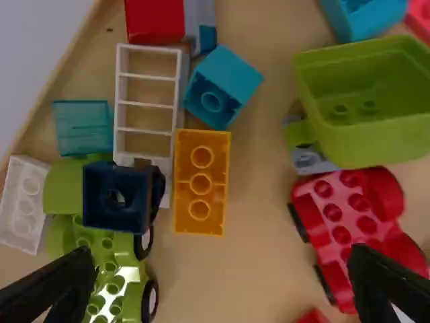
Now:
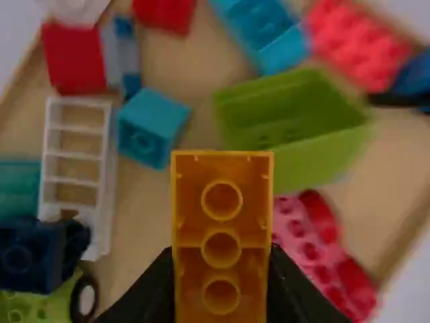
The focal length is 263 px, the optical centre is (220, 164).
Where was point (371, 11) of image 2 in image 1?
out of view
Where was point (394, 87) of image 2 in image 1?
out of view
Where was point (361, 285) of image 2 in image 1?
[410, 263]
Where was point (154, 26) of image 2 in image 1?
out of view
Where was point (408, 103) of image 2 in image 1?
out of view
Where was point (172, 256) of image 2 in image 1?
on the gripper
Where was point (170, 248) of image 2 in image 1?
on the gripper
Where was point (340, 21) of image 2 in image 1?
out of view
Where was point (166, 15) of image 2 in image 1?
out of view
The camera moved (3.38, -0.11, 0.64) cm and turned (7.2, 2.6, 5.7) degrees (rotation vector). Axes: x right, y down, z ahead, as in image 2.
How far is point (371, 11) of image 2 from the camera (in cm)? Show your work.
Same point in image 1: out of view, so can't triangulate
Depth by eye ~ 15.3 cm
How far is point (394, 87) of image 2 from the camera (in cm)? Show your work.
Same point in image 1: out of view, so can't triangulate
Depth by eye ~ 15.5 cm
